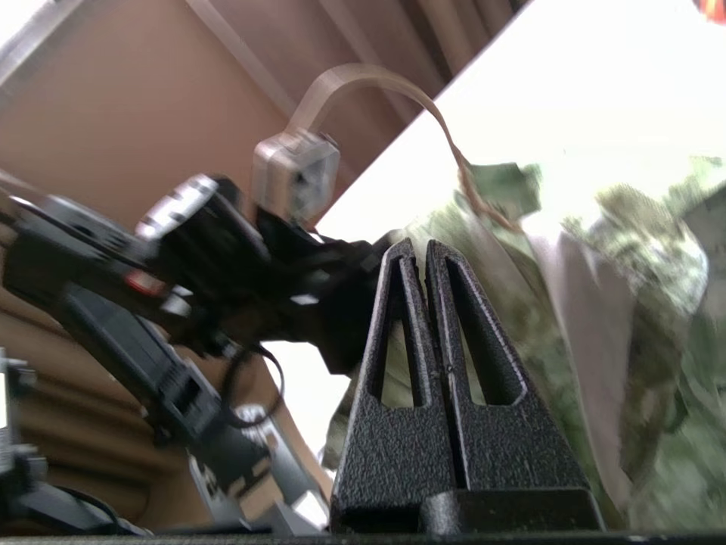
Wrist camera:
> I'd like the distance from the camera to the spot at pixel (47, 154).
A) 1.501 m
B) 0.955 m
A) 1.501 m
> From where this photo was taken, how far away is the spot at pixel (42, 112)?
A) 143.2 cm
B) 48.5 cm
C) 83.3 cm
A) 143.2 cm
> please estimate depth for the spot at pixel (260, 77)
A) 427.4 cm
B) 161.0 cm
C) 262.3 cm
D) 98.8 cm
B) 161.0 cm
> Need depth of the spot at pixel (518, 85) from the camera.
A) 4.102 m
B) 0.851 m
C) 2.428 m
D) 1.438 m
B) 0.851 m
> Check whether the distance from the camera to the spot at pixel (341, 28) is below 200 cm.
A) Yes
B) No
A) Yes
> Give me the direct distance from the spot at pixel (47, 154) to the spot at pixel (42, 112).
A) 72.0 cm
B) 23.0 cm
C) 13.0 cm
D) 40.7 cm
C) 13.0 cm
